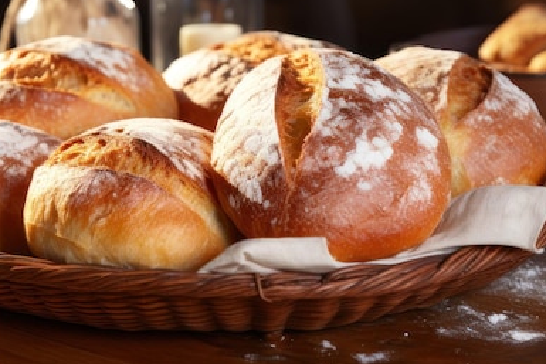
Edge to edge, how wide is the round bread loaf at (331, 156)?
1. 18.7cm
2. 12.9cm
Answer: 2
